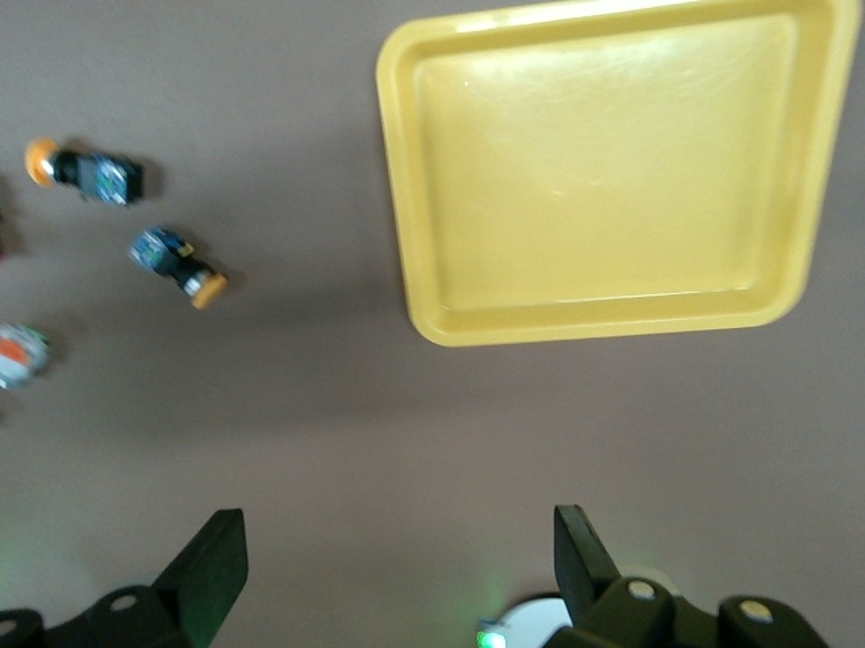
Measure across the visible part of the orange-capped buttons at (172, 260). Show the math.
True size ≈ 8.3 cm
Opposite edges: (139, 236), (218, 294)
Size in the image = sqrt((218 - 139)^2 + (294 - 236)^2) = 98 px
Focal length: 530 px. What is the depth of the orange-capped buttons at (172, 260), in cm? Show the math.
Distance from the camera = focal length * true size / size in the image = 530 * 8.3 / 98 = 44.9 cm
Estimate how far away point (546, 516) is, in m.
0.590
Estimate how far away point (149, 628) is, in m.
0.094
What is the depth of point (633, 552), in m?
0.605
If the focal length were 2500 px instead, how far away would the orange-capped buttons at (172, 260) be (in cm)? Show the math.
Distance from the camera = focal length * true size / size in the image = 2500 * 8.3 / 98 = 211.7 cm
